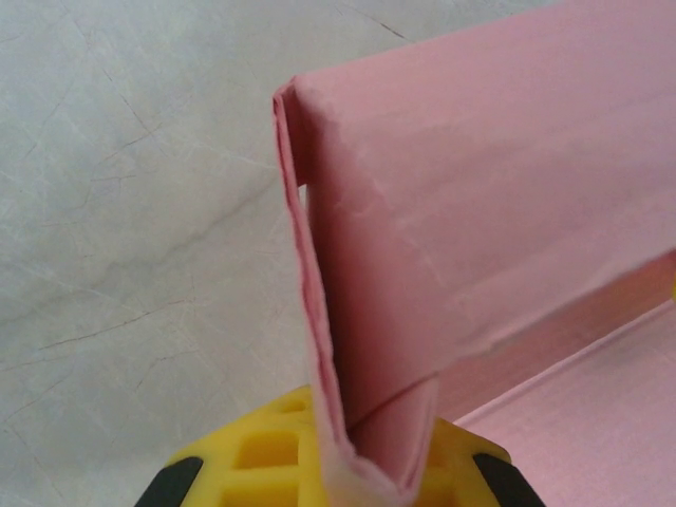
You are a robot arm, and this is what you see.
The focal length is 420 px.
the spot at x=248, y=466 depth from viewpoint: 6.8 cm
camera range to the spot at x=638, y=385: 14.5 cm
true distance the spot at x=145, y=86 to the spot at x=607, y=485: 20.8 cm
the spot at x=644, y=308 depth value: 14.9 cm
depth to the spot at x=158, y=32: 14.4 cm
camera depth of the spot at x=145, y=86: 14.0 cm
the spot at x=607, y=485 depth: 14.0 cm
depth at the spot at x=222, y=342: 13.1 cm
